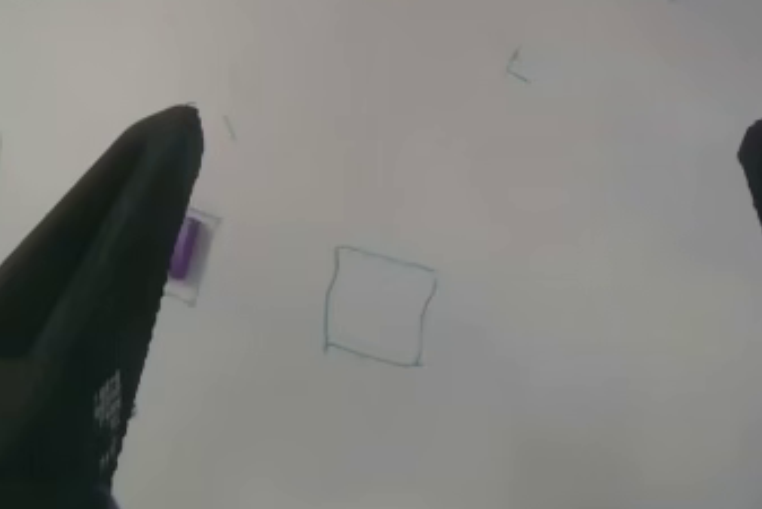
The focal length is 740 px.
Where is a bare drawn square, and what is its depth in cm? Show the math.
Location: (381, 288)
Endpoints: (368, 357), (388, 257)
Apparent size = sqrt((388 - 368)^2 + (357 - 257)^2) = 102 px
Real size: about 4.8 cm
Depth = focal length * real size / apparent size = 740 * 4.8 / 102 = 34.8 cm
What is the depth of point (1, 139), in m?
0.36
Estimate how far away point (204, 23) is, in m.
0.37
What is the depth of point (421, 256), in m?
0.36
